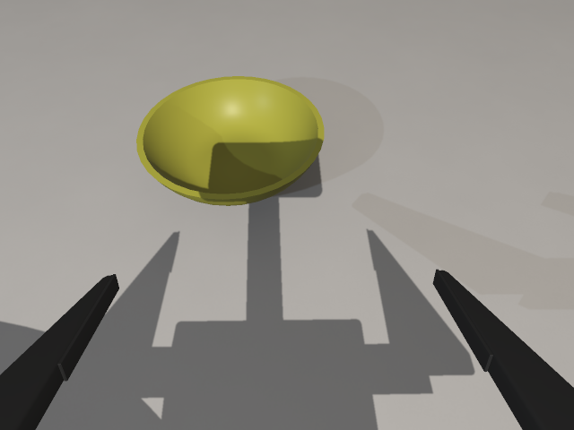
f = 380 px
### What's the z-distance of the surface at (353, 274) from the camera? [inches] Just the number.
6.6

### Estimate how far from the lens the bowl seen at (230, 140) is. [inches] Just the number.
8.5

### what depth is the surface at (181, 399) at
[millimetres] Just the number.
137

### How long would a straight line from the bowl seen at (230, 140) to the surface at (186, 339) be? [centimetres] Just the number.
11.3

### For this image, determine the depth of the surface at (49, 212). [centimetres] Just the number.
18.9

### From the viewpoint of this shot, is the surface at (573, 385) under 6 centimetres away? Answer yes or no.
No.

